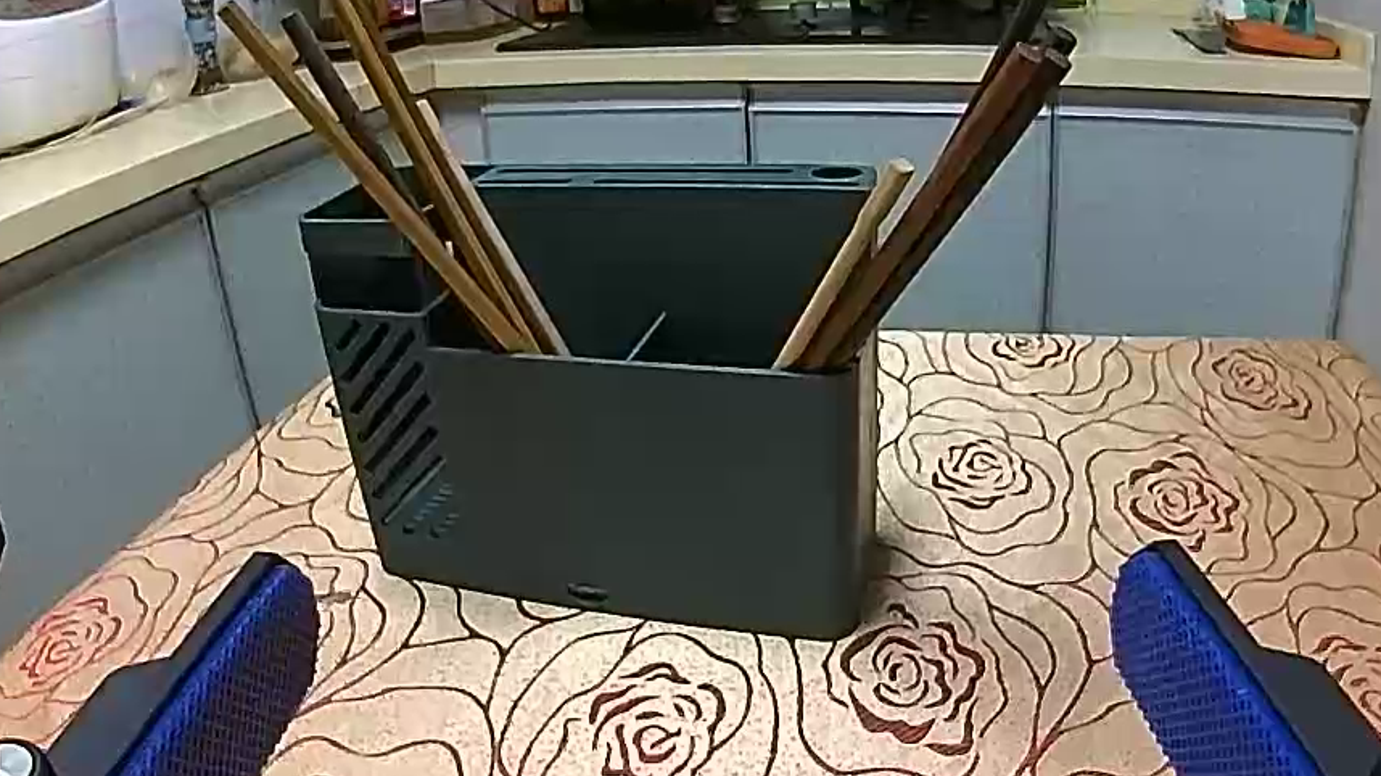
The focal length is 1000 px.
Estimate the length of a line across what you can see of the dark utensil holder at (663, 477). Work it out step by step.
True size ≈ 17.4 cm
Edges: (589, 168), (589, 606)
Apparent size = 606 - 168 = 438 px
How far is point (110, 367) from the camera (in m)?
0.795
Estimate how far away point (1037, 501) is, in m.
0.434
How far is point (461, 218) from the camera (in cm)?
35.6
